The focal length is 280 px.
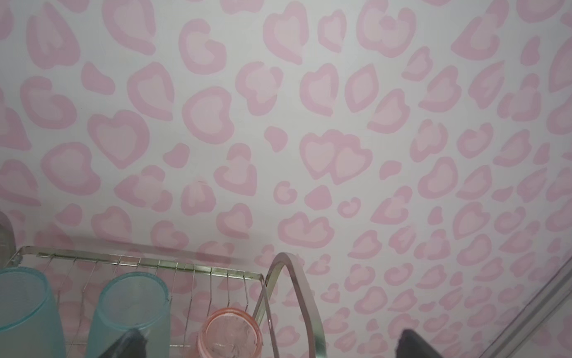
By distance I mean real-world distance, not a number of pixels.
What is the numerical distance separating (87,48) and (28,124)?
11.7cm

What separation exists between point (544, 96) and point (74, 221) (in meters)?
0.733

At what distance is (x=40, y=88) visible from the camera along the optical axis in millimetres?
310

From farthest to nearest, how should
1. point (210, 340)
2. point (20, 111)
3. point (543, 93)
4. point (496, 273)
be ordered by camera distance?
point (496, 273)
point (543, 93)
point (20, 111)
point (210, 340)

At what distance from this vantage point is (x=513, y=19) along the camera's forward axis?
0.406 metres

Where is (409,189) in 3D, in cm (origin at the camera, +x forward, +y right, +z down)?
(48.8, 20.8, 1.8)

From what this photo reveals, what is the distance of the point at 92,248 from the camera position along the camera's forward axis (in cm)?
40.5

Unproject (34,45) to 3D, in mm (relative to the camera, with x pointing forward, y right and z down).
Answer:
(294, -280, -139)

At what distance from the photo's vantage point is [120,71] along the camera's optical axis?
0.324 meters

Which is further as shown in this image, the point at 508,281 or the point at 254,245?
the point at 508,281

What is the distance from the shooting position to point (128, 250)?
419mm

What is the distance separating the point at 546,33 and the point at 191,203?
557 mm

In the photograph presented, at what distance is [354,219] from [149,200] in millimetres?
334

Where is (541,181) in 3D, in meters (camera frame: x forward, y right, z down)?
(0.531, 0.454, 0.004)

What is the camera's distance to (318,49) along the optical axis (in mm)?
367

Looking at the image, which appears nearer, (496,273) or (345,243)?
(345,243)

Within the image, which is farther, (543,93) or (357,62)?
(543,93)

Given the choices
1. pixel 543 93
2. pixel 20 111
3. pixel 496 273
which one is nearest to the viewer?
pixel 20 111

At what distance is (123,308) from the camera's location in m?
0.226

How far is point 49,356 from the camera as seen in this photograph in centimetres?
21.8

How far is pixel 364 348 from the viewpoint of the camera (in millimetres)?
641

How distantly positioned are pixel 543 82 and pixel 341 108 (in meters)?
0.315

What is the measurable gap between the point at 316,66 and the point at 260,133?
0.112 metres
